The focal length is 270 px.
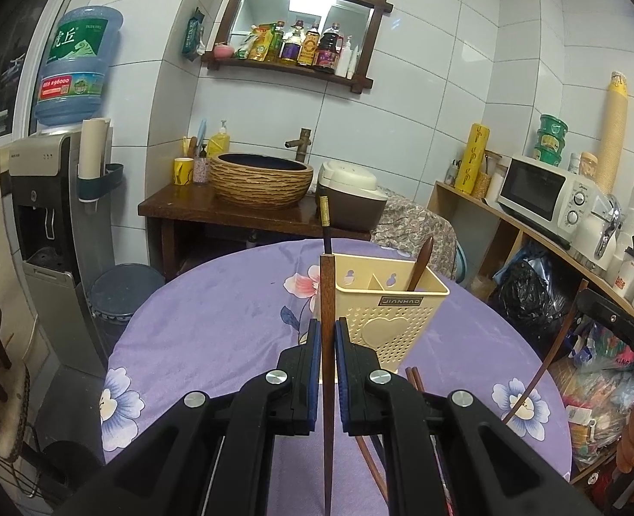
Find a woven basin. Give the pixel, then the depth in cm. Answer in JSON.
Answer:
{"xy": [261, 181], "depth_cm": 77.7}

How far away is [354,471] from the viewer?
209 millimetres

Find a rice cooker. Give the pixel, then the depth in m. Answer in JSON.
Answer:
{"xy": [351, 194], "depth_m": 0.767}

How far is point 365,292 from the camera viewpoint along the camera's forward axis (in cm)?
24.5

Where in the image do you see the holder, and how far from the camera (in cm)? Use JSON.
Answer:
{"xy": [392, 319], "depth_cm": 27.3}

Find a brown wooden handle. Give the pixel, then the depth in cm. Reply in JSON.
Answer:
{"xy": [422, 263], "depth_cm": 31.7}

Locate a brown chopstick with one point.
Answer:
(326, 401)

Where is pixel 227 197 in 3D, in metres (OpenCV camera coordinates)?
(-0.297, -0.199, 0.829)

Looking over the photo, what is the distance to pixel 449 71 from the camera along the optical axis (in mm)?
1005

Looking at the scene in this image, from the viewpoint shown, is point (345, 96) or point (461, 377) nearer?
point (461, 377)

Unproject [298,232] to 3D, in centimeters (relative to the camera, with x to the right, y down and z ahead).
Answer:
(-5.9, -8.1, 83.2)

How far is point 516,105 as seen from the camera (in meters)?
0.878

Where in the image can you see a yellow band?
(325, 224)

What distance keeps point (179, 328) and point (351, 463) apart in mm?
284

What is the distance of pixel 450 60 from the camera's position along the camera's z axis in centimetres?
97.3

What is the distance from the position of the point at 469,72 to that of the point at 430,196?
0.784m

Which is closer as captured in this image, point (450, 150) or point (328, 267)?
point (328, 267)

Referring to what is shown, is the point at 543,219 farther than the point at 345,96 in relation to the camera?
No

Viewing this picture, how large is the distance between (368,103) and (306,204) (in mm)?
601

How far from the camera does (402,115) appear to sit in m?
1.119

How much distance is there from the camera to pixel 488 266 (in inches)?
43.00

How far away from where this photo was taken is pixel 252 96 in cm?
100.1

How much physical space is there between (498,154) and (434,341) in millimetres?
1081
